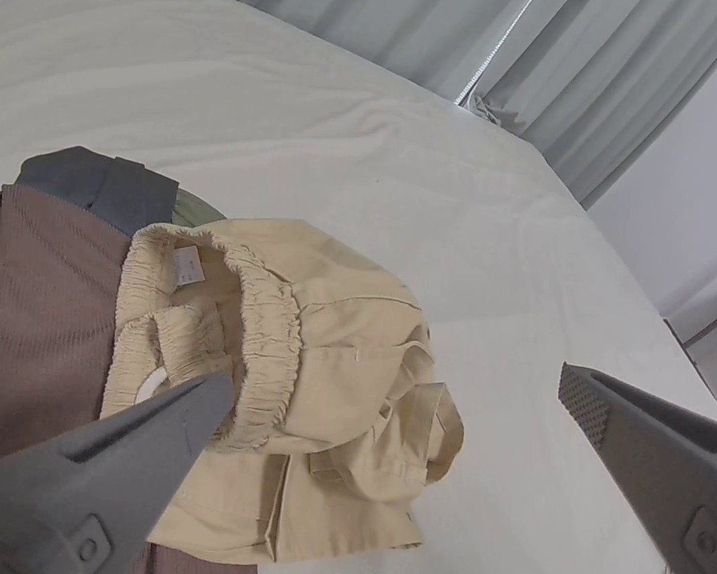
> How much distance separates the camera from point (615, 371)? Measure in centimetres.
59.1 centimetres
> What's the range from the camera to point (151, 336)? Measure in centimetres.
20.6 centimetres
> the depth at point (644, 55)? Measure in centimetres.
110.0 centimetres
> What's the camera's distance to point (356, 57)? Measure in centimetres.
96.9 centimetres
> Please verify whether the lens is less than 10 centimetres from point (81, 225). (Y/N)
N
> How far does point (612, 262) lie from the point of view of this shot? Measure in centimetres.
104.3 centimetres
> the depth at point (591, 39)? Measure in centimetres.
101.7 centimetres
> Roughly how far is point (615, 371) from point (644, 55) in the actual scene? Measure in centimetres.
158.9 centimetres
